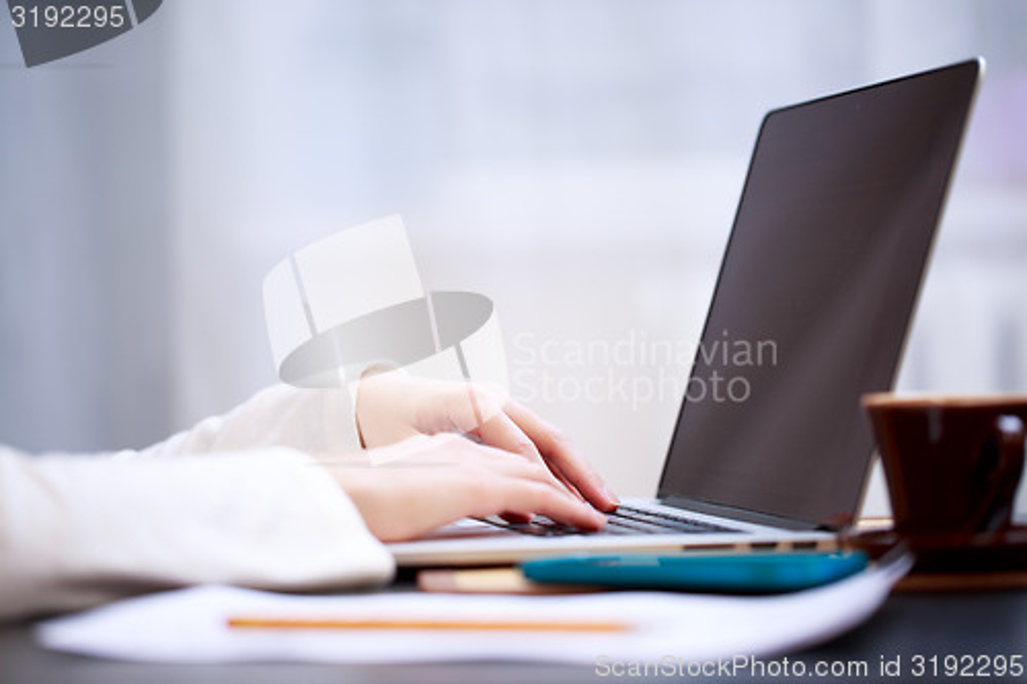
In the real scene, the laptop keyboard at pixel [619, 524] and the laptop at pixel [783, 335] are separated by 147 mm, point to point.
Behind the white paper sheet at pixel [641, 643], at a greater camera distance, sits the laptop keyboard at pixel [619, 524], by 278 mm.
Along the camera's viewing axis, the laptop at pixel [783, 335] is 927 mm out.
The depth at the point at [259, 520] is 696 mm.
